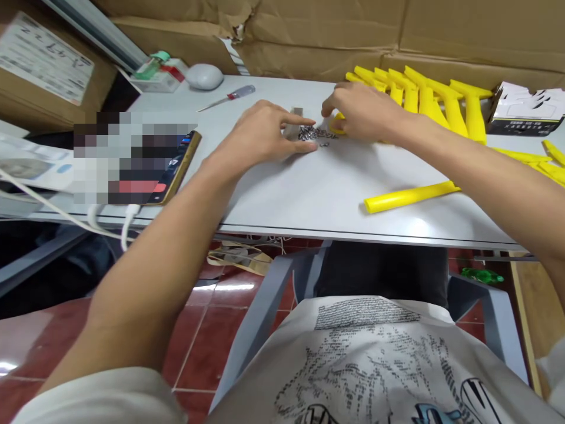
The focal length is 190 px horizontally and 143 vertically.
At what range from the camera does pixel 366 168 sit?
0.264 meters

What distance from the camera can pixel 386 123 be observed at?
0.173 meters

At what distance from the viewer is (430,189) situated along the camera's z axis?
0.199 m

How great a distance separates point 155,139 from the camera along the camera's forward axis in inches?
15.20

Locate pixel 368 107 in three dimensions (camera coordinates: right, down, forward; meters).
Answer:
(0.088, -0.154, 0.186)

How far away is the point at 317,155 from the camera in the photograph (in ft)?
0.987

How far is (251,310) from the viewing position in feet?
1.421

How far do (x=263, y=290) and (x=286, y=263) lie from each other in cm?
7.9

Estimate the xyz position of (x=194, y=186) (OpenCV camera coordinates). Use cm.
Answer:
(-8.0, -3.6, 25.2)

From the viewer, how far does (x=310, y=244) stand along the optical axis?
1.081m

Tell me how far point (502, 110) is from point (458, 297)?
23.49 inches

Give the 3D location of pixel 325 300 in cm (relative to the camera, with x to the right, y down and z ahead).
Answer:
(9.8, 27.8, 44.9)

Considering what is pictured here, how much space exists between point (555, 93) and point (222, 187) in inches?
20.76

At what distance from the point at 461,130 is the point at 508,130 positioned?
0.312 ft

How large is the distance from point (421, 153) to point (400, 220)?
121 mm

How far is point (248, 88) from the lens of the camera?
15.17 inches

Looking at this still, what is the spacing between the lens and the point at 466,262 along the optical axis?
75.8 cm

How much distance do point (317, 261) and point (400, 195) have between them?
473 millimetres
